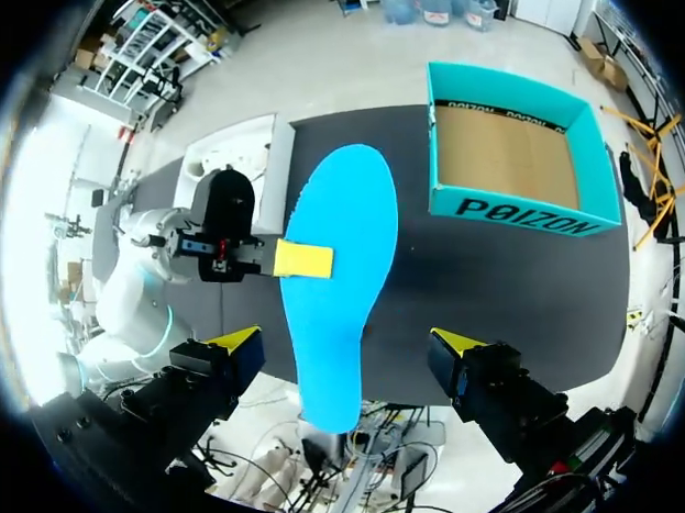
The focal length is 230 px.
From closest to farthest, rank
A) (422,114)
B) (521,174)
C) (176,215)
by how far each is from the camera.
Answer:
(176,215) < (521,174) < (422,114)

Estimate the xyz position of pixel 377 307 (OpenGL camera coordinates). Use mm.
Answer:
(73, -105, -474)

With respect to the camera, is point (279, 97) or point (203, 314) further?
point (279, 97)

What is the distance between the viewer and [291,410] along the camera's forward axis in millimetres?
1372

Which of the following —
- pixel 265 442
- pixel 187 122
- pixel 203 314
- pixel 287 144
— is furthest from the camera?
pixel 187 122

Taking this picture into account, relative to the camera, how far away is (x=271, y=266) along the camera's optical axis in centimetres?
16.1

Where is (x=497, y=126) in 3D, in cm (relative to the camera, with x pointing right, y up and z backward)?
(36.4, 30.3, -39.4)

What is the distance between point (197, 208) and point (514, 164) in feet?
1.893

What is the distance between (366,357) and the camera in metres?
0.474

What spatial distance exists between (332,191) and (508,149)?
1.570 ft

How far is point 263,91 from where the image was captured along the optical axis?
5.504 ft

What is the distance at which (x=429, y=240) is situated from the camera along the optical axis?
448mm

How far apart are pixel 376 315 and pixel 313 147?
1.408ft

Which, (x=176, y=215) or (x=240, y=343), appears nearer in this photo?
(x=240, y=343)

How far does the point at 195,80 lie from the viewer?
2190mm

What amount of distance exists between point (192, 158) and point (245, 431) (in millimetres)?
2112

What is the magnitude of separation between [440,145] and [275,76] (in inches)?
81.94

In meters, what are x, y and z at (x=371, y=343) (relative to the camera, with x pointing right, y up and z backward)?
(0.060, -0.186, -0.474)

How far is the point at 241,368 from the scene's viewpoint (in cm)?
8.2

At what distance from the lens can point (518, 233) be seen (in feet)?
1.264

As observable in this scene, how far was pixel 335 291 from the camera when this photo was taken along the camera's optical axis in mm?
168

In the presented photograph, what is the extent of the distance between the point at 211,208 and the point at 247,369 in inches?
6.20

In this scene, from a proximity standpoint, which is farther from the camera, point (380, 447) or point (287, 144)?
point (380, 447)
